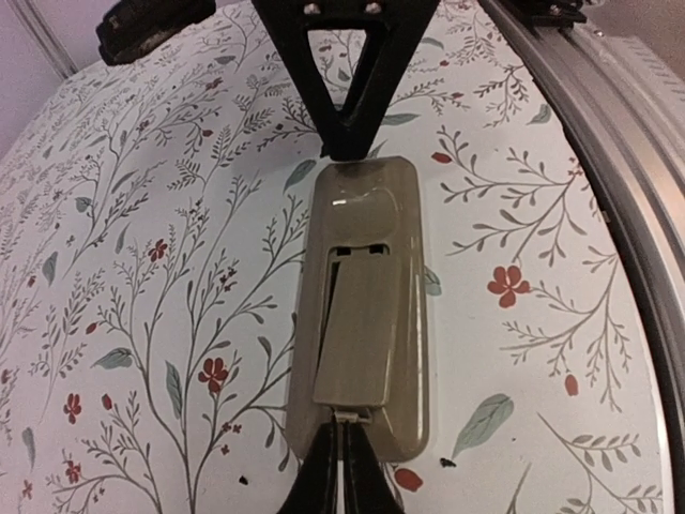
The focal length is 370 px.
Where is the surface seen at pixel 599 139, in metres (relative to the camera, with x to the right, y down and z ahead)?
(0.153, -0.066, 0.170)

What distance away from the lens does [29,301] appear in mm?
204

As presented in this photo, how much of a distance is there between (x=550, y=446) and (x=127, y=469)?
17.8cm

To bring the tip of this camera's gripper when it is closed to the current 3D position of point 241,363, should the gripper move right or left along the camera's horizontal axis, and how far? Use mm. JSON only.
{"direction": "left", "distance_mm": 42}

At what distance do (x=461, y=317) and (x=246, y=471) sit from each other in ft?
0.34

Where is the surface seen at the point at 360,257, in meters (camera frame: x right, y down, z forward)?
(0.008, 0.002, 0.136)

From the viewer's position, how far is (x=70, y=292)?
0.643 ft

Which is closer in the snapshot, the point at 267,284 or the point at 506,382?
the point at 506,382

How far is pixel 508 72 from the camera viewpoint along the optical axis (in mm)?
218

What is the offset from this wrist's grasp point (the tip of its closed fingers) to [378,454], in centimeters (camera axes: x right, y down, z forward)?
(1.2, 1.2, 1.0)

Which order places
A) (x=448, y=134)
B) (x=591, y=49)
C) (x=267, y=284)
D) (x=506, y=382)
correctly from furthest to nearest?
(x=591, y=49) → (x=448, y=134) → (x=267, y=284) → (x=506, y=382)

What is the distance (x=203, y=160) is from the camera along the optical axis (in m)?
0.23

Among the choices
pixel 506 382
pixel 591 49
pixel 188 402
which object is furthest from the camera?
pixel 591 49

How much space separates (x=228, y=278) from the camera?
173 mm

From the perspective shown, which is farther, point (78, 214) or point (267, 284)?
point (78, 214)

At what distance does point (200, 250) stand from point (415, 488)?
0.505 feet

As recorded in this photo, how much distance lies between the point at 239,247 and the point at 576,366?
0.16m

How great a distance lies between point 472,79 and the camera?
0.719 ft

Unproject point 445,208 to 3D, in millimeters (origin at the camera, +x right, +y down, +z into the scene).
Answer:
(51, -21, 168)

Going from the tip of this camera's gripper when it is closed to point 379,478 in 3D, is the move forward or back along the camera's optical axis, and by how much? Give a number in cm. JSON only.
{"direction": "back", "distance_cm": 2.8}

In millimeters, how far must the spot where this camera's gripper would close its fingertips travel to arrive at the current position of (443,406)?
47

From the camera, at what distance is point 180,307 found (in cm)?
17.0

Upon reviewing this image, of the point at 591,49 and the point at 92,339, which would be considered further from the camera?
the point at 591,49

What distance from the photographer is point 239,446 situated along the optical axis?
0.13 metres

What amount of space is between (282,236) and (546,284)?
0.12 m

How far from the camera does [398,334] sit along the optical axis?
0.12 meters

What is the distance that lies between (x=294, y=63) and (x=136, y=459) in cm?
18.0
